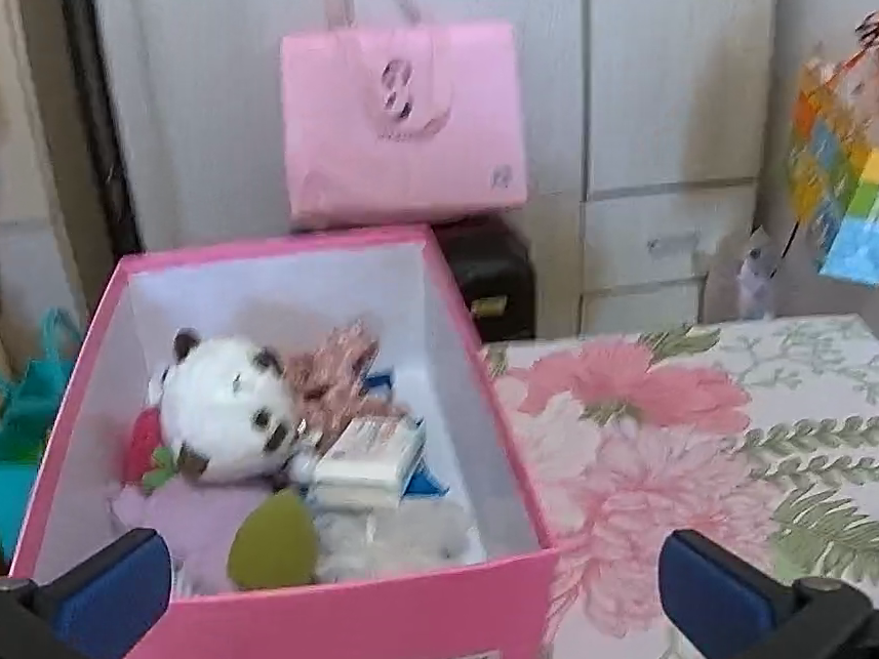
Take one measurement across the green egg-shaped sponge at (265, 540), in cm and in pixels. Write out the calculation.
True size ≈ 3.9 cm
Opposite edges: (232, 544), (316, 535)
Size in the image = √((316 − 232)² + (544 − 535)²) = 84 px
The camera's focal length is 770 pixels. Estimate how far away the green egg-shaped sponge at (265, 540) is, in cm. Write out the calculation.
Depth = focal length × true size / size in the image = 770 × 3.9 / 84 = 35.8 cm
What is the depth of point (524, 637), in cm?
28.2
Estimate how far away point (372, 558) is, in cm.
35.1
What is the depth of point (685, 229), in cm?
128.0
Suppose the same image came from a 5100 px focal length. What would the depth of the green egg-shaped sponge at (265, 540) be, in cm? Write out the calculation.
Depth = focal length × true size / size in the image = 5100 × 3.9 / 84 = 236.8 cm
